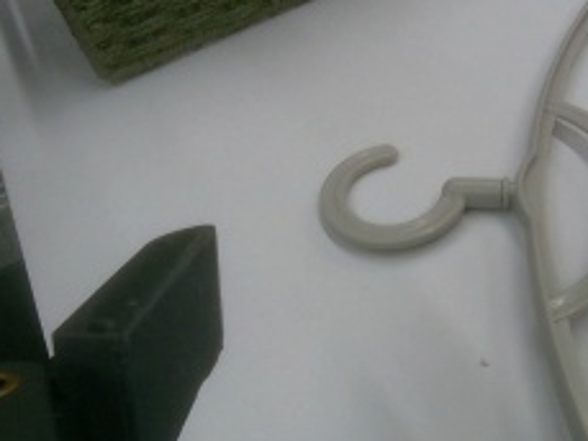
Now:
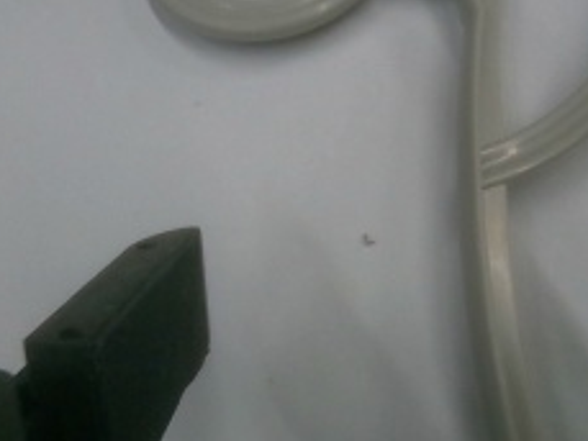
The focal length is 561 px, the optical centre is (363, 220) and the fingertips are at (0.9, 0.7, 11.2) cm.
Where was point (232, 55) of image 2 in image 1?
[378, 259]
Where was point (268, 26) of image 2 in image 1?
[400, 240]
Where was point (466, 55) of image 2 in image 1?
[528, 244]
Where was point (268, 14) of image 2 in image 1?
[399, 233]
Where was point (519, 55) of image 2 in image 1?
[562, 243]
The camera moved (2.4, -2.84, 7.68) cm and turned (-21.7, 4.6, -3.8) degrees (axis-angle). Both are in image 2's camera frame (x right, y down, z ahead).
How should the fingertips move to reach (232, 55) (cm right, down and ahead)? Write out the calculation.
Same point in image 1: (378, 259)
Lens distortion: small
Corrected for the turn = (378, 259) rotated by (21.7, -4.6, 3.8) degrees = (337, 40)
Shift in x = 337 − 232 = 105 px
Pixels from centre = 337 − 363 = -26 px
Depth = (focal length × move right − pixels from centre × move ahead) ÷ shift = (561 × 2.4 − (-26) × 7.68) ÷ 105 = (1346.4 − (-199.68)) ÷ 105 = 1546.08 ÷ 105 = 14.7 cm
Right of the camera = (x − centre x) × depth ÷ focal length = (232 − 363) × 14.7 ÷ 561 = -3.4 cm
Down from the camera = (y − centre y) × depth ÷ focal length = (55 − 220) × 14.7 ÷ 561 = -4.3 cm
Offset = (right, down, depth) − fingertips = (-3.4, -4.3, 14.7) − (0.9, 0.7, 11.2) = (-4.3, -5.0, 3.5) cm
If I closed now, would that point be between the fingertips? no
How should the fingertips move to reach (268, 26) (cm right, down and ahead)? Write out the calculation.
Same point in image 1: (400, 240)
Lens distortion: small
Corrected for the turn = (400, 240) rotated by (21.7, -4.6, 3.8) degrees = (361, 21)
Shift in x = 361 − 268 = 93 px
Pixels from centre = 361 − 363 = -2 px
Depth = (focal length × move right − pixels from centre × move ahead) ÷ shift = (561 × 2.4 − (-2) × 7.68) ÷ 93 = (1346.4 − (-15.36)) ÷ 93 = 1361.76 ÷ 93 = 14.6 cm
Right of the camera = (x − centre x) × depth ÷ focal length = (268 − 363) × 14.6 ÷ 561 = -2.5 cm
Down from the camera = (y − centre y) × depth ÷ focal length = (26 − 220) × 14.6 ÷ 561 = -5.0 cm
Offset = (right, down, depth) − fingertips = (-2.5, -5.0, 14.6) − (0.9, 0.7, 11.2) = (-3.4, -5.7, 3.4) cm
If I closed now, would that point be between the fingertips? no
